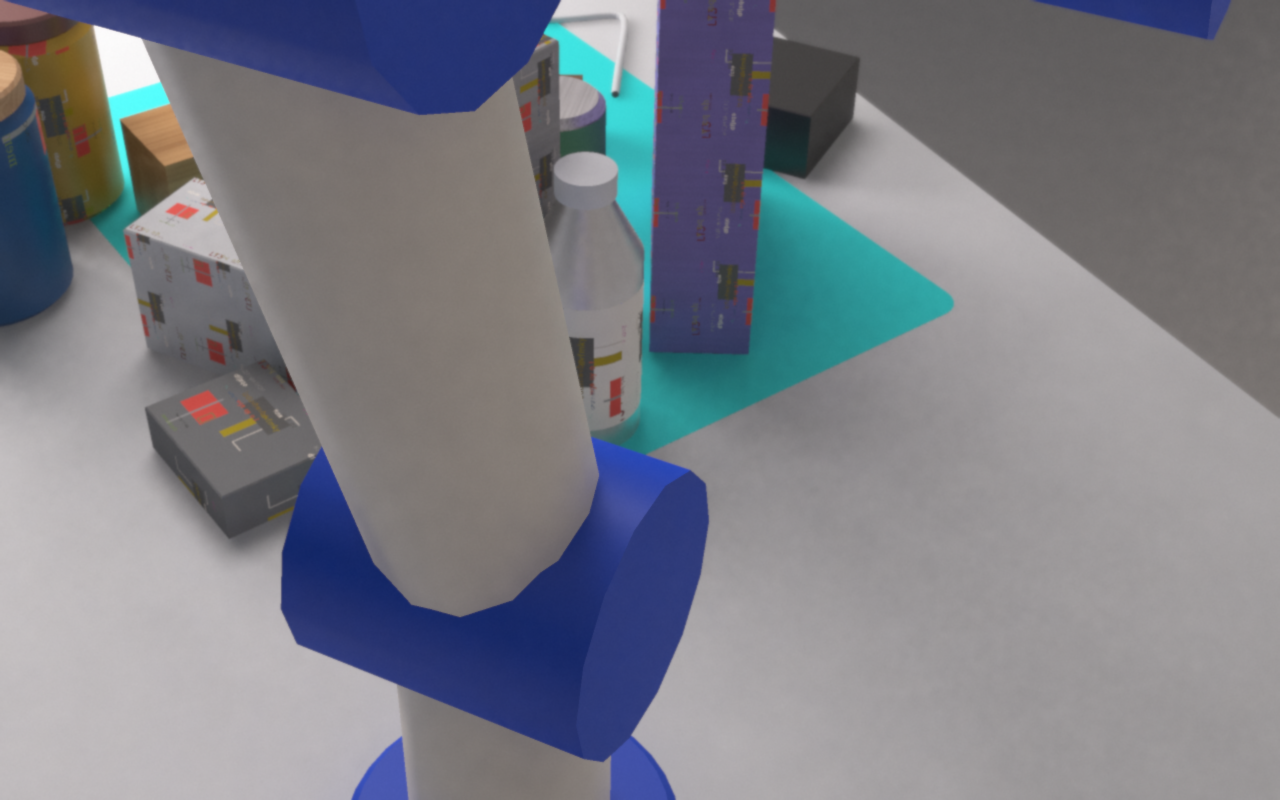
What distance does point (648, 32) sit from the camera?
4.062ft

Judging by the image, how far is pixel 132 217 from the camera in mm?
1041

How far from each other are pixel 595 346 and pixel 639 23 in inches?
18.79

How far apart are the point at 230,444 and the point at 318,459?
1.007 ft

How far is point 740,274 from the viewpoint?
0.915 m

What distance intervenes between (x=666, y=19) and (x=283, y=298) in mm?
449

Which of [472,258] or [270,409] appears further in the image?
[270,409]

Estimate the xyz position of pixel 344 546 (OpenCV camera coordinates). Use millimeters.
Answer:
(-92, 46, 541)

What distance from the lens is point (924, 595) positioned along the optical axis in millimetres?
811

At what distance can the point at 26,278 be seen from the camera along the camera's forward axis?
940mm

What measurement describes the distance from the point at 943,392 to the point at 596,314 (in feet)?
0.698

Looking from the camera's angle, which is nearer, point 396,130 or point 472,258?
point 396,130

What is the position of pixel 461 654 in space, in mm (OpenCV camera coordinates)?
(-55, 78, 532)

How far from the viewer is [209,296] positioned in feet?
2.923

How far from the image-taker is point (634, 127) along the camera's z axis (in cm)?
113.5

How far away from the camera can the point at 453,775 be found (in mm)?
592

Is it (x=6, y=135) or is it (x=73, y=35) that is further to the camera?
(x=73, y=35)

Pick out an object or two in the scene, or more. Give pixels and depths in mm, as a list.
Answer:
- box [237,445]: 840 mm
